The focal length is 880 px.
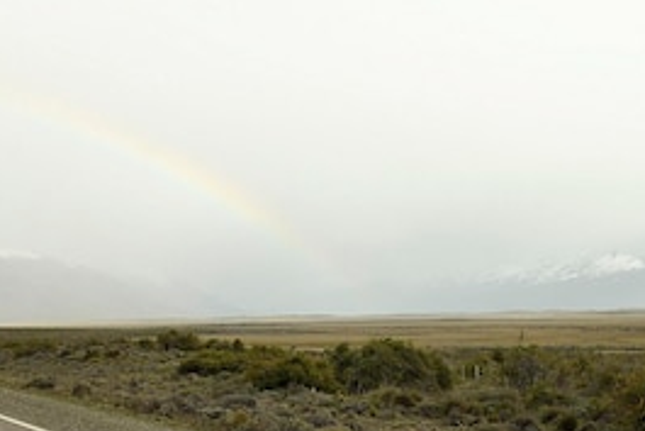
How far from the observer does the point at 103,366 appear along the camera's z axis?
38.0m

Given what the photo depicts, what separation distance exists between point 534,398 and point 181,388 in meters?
10.6

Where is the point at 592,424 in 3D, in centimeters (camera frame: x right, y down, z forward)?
(644, 502, 2062)

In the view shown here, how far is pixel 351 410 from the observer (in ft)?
73.8

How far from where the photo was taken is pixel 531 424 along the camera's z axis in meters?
20.6

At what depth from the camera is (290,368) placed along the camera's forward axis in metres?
26.8

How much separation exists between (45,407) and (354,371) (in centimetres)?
1169

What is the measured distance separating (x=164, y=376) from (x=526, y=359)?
12994 millimetres

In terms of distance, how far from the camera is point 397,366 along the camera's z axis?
29146 millimetres

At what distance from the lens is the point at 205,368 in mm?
31577

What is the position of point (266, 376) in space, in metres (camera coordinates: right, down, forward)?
(-1.71, 4.94, 26.50)

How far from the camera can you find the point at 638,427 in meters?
17.7

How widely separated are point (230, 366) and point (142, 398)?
764 cm

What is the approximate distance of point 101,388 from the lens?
2763 cm

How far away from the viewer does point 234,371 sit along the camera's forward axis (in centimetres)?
3058

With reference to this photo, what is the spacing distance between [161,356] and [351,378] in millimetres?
15002

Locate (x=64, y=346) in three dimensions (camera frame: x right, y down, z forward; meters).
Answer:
(-15.13, 7.80, 51.21)
